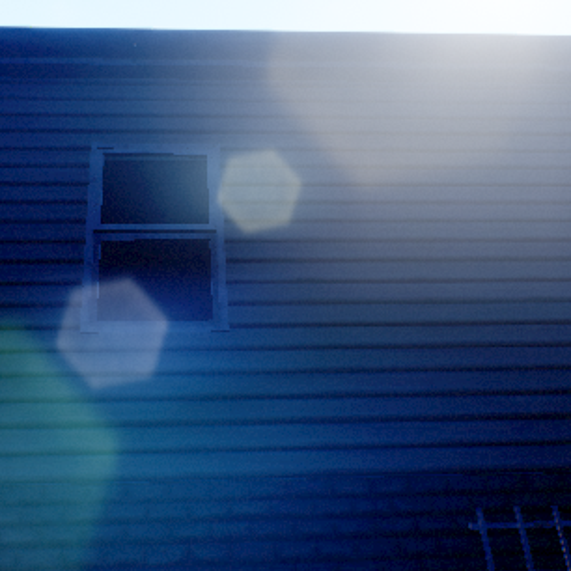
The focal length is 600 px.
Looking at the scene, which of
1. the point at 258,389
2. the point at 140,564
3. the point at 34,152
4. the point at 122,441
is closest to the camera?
the point at 140,564

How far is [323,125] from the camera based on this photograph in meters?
5.04

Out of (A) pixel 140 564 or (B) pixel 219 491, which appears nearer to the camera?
(A) pixel 140 564

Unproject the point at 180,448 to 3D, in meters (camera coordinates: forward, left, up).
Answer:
(3.85, 0.70, -1.04)

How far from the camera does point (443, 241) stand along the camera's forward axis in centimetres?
481

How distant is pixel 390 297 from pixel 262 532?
186 centimetres

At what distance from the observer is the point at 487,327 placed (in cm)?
459

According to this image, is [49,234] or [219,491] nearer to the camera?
[219,491]

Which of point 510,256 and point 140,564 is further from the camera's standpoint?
point 510,256

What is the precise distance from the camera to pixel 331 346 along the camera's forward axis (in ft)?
14.1

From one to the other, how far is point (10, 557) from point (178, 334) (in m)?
1.69

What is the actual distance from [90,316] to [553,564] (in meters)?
3.32

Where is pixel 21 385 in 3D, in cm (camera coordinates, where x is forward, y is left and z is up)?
(379, 176, -66)

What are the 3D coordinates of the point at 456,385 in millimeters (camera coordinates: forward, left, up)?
(4374, -1131, -670)

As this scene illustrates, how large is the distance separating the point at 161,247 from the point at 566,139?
4.78m

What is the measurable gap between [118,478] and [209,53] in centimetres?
330

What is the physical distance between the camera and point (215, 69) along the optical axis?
4.93 metres

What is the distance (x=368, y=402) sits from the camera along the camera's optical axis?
4210mm

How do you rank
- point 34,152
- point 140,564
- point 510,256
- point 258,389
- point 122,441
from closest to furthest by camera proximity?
point 140,564 → point 122,441 → point 258,389 → point 34,152 → point 510,256

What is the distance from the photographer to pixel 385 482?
4030 millimetres

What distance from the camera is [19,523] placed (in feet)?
11.5

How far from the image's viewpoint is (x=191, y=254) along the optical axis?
8176mm

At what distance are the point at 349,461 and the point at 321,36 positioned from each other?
3.26 metres
